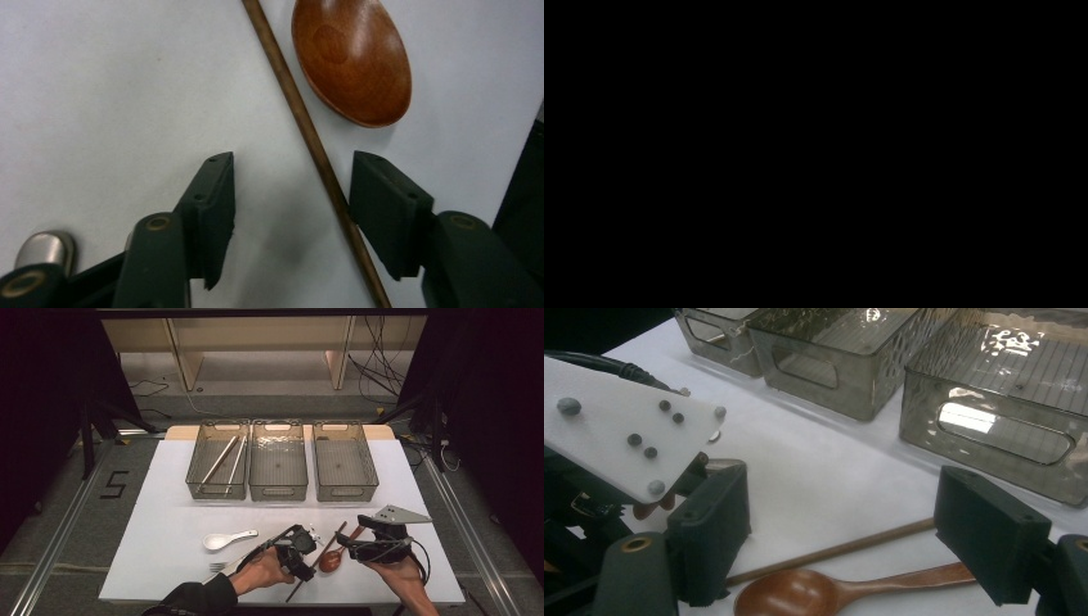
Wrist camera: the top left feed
How much distance lies between the chopstick at [308, 137] and the spot at [412, 153], point to point in cm?
Answer:
4.5
Let me know whether the chopstick at [308, 137] is farther from the camera than 30 cm.
Answer:
No
Does the spot at [270, 35] lie beyond 20 cm of the camera?
Answer:
No
